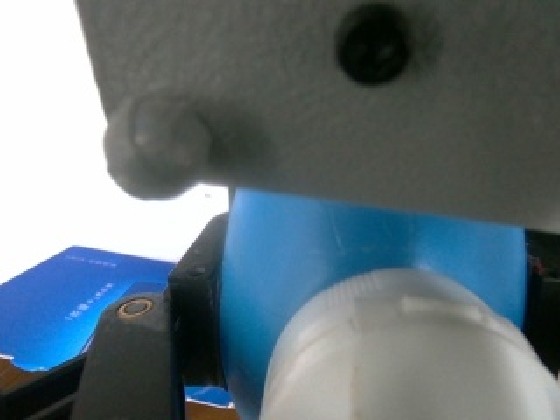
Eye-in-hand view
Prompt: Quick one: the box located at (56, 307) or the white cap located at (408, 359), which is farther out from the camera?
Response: box

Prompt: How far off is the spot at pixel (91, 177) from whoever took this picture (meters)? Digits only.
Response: 0.374

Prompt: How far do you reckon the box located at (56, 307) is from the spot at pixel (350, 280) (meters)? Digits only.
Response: 0.300

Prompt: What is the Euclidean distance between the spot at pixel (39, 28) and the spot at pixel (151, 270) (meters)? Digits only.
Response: 0.227

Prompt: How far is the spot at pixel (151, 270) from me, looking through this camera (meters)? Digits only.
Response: 0.368

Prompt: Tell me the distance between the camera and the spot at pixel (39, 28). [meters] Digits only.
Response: 0.340

